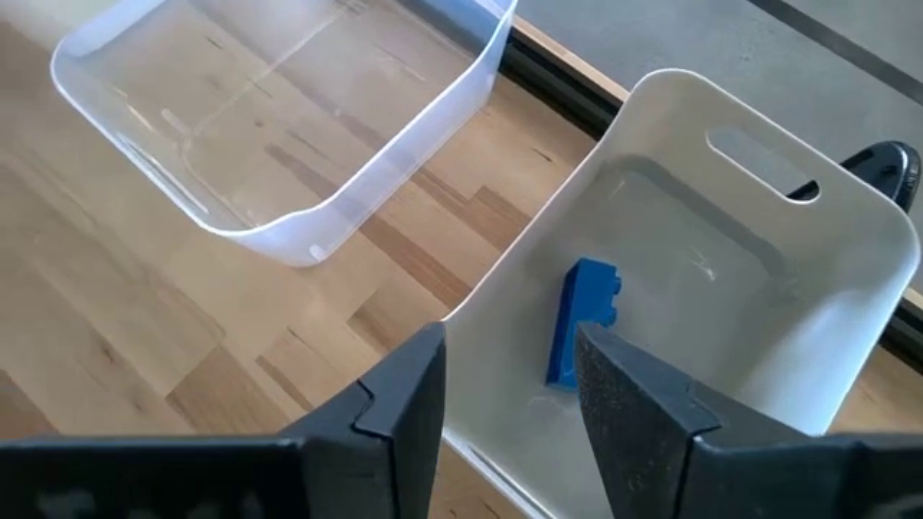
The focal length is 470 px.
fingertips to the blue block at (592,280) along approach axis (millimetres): 120
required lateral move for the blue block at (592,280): right
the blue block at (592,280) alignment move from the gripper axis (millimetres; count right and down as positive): 50, 36
